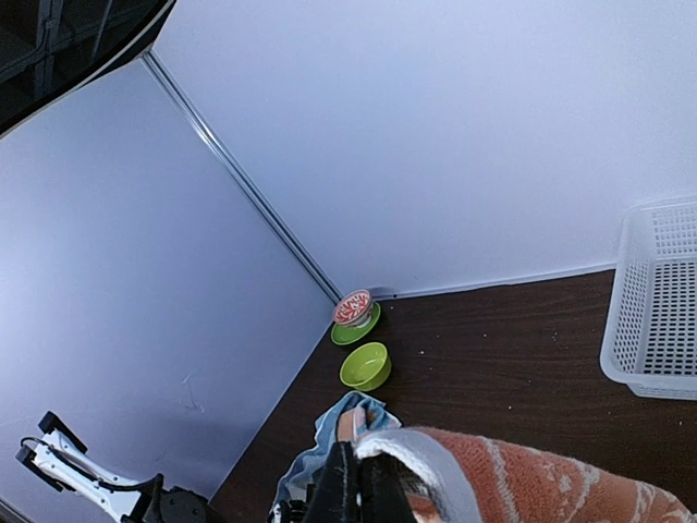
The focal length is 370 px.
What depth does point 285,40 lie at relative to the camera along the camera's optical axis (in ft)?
2.100

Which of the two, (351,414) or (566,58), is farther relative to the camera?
(351,414)

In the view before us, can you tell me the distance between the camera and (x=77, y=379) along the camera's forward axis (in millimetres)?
601

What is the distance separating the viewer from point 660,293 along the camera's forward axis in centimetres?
45.7

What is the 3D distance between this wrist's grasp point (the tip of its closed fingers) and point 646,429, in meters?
0.478

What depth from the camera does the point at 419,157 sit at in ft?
2.247

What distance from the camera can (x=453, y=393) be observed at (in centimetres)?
60.5

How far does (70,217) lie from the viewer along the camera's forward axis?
645 millimetres

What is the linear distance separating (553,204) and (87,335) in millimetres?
966

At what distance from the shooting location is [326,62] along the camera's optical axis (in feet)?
2.094

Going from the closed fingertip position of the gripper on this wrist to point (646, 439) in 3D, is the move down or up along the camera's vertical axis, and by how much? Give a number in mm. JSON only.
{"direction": "down", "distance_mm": 175}

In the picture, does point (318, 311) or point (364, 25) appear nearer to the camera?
point (364, 25)

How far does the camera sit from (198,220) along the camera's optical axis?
87.9cm

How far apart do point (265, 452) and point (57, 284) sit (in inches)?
23.35

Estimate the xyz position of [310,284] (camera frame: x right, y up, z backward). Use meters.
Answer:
(-0.129, -0.076, -1.102)

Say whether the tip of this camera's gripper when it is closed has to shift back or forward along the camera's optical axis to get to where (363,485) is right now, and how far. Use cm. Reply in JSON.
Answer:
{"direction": "back", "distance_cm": 2.0}

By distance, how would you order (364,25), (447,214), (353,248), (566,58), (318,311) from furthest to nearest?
(318,311), (353,248), (447,214), (364,25), (566,58)

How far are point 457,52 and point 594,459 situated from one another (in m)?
0.625

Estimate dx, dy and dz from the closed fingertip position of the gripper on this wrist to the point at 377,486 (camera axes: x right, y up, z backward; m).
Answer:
(0.003, 0.006, 0.024)

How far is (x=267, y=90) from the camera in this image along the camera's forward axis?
2.457 ft

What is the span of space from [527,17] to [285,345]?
938mm

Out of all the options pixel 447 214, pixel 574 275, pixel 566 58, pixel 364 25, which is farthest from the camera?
pixel 447 214

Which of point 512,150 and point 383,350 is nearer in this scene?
point 512,150

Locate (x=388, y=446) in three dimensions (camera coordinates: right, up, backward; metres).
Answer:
(0.008, -0.046, -0.083)

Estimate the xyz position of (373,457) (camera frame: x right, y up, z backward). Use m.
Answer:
(0.005, -0.048, -0.081)

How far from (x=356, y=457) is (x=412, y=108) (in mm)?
638

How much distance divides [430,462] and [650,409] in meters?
0.487
